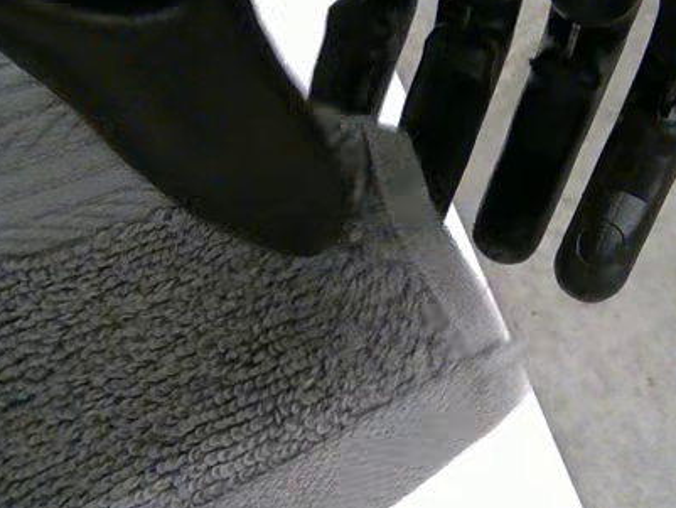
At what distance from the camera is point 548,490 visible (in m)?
0.443

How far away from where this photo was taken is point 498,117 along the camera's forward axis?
21.72 inches

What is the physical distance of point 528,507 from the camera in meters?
0.405

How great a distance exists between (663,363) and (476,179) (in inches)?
8.25

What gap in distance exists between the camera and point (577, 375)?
0.493m

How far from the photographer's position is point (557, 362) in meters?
0.504

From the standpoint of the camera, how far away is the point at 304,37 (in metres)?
0.483

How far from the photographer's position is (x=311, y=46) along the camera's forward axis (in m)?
0.485

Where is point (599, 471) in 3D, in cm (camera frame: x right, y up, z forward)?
(19.7, -16.4, 47.7)

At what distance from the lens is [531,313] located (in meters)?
0.519

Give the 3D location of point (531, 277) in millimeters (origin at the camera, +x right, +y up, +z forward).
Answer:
(155, -19, 522)

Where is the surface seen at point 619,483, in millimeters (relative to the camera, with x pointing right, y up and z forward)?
(209, -170, 468)

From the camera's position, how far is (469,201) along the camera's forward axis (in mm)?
559
